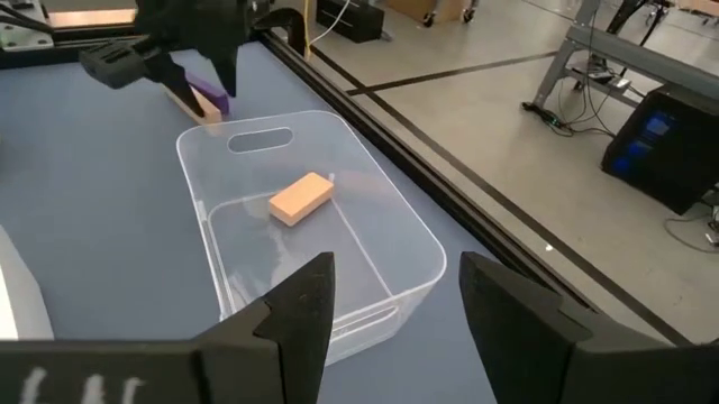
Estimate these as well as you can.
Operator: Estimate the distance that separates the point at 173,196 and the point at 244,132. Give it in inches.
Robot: 3.8 inches
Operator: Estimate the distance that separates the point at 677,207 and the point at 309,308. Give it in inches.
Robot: 97.0 inches
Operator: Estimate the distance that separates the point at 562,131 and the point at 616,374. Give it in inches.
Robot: 103.8 inches
